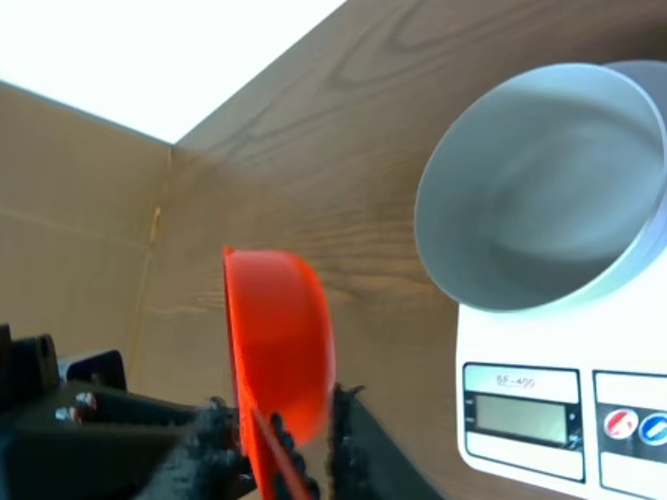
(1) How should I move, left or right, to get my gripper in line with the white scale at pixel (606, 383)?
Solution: Right.
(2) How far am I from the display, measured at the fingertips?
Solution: 22.8 centimeters.
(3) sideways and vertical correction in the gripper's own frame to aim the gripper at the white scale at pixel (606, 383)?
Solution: 16.4 centimeters to the right, 7.6 centimeters down.
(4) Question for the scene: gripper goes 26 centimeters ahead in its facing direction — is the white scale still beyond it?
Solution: No.
